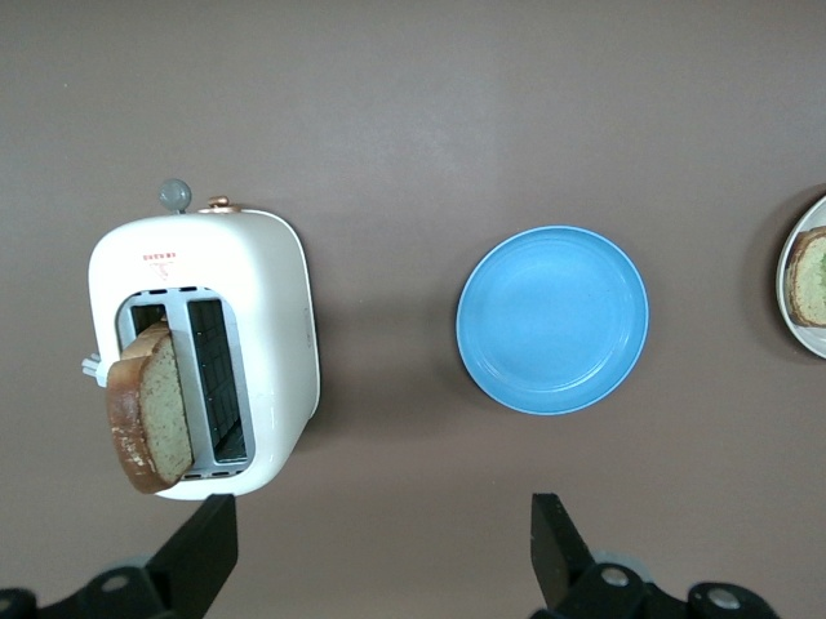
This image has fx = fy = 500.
Query: After a top-bottom mirror of this image, would the toaster sit in the left or right half?
Result: left
Query: Which way should the wrist camera pan, right or left, to push the toaster out of the image soonest?
Result: right
